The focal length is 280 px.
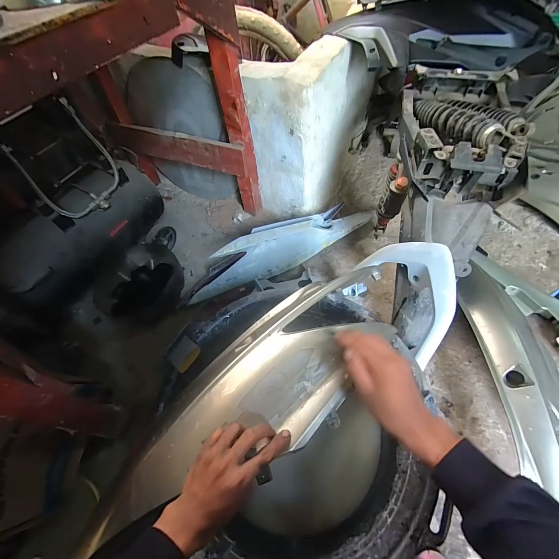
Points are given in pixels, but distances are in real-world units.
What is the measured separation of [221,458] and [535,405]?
0.595 m

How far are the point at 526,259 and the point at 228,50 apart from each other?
3.373 feet

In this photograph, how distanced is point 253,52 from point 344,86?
0.874 metres

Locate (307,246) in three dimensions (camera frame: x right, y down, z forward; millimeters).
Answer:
(89, -105, 877)

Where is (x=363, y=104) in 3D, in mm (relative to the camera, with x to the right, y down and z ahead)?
(332, -695, 1095)

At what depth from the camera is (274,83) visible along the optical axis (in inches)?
26.58

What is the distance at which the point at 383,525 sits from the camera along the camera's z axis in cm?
41.1

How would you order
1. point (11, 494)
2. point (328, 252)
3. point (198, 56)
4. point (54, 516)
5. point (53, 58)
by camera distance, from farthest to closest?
point (328, 252) > point (198, 56) > point (54, 516) > point (11, 494) > point (53, 58)

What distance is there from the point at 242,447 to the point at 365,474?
317mm

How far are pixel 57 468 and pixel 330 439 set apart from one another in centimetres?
54.8

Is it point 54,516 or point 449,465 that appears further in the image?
point 54,516

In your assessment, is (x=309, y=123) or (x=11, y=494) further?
(x=309, y=123)

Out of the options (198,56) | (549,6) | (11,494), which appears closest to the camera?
(11,494)

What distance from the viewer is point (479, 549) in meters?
0.264

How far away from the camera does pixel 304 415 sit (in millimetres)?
389

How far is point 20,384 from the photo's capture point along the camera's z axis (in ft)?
1.356

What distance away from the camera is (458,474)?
0.286 m

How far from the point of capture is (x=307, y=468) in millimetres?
540

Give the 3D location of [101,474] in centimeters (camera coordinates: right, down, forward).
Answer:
(-40.1, 44.1, 62.4)

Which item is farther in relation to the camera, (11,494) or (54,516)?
(54,516)

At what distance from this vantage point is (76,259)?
2.331 feet

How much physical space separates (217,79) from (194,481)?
2.625 feet

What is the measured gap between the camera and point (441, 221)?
595mm
